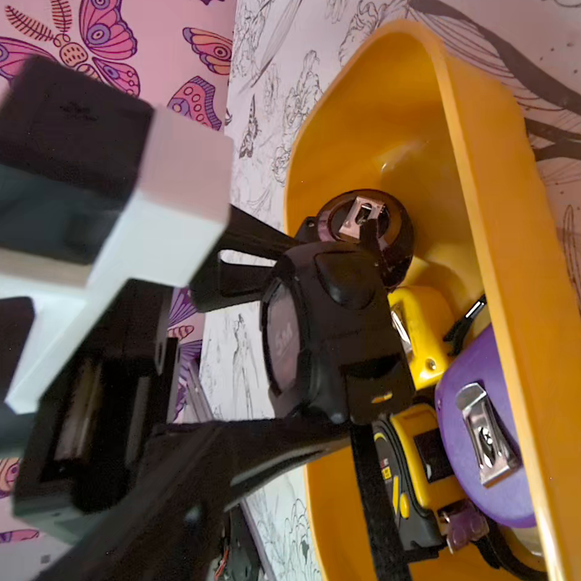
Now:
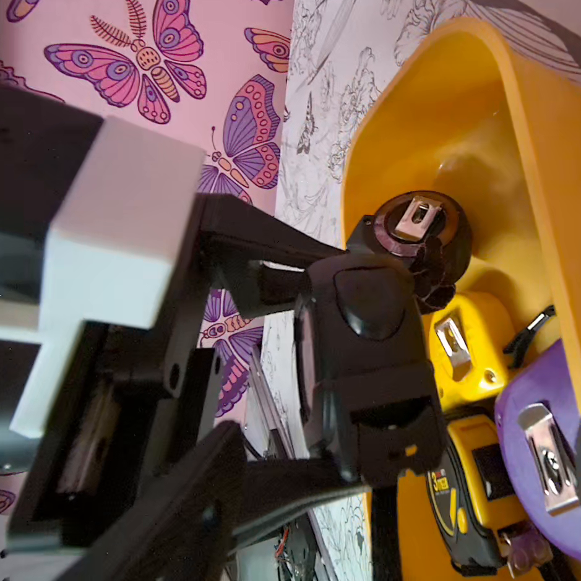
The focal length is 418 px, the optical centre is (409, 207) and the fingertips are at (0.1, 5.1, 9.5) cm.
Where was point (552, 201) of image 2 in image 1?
[484, 195]
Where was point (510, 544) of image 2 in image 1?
[449, 522]
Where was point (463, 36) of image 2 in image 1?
[402, 37]
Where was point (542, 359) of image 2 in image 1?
[476, 343]
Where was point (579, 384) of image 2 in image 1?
[507, 362]
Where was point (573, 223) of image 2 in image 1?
[501, 209]
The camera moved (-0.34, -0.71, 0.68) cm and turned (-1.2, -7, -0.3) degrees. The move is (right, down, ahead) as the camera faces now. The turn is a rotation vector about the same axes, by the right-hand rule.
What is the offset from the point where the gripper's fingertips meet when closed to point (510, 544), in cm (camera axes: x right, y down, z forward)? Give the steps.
Same point in image 1: (449, 522)
Lens distortion: small
Without the rotation = (449, 522) rotated by (1.2, 7, 0.3) degrees = (499, 515)
Disparity in y = 515 − 544 = -29 px
Pixels from centre = 515 − 207 = 308 px
Depth = (focal length × move down − pixels from centre × move ahead) / disparity = (418 × (-0.71) − 308 × 0.68) / (-29) = (-296.78 − 209.44) / (-29) = -506.22 / (-29) = 17.5 cm
Right of the camera ≈ 4.2 cm
Down from the camera ≈ 13.2 cm
Offset = (right, down, depth) − fingertips = (4.2, 13.2, 17.5) − (0.1, 5.1, 9.5) = (4.1, 8.1, 8.0) cm
Would the fingertips close on that exact spot? no
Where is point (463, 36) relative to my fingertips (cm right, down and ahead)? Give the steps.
Same point in image 1: (402, 37)
Lens distortion: small
Without the rotation = (402, 37) rotated by (1.2, 7, 0.3) degrees = (454, 26)
Disparity in y = 26 − 36 = -10 px
Pixels from centre = 26 − 207 = -181 px
Depth = (focal length × move down − pixels from centre × move ahead) / disparity = (418 × (-0.71) − (-181) × 0.68) / (-10) = (-296.78 − (-123.08)) / (-10) = -173.7 / (-10) = 17.4 cm
Right of the camera ≈ 2.2 cm
Down from the camera ≈ -6.6 cm
Offset = (right, down, depth) − fingertips = (2.2, -6.6, 17.4) − (0.1, 5.1, 9.5) = (2.1, -11.7, 7.9) cm
Would the fingertips close on that exact spot? no
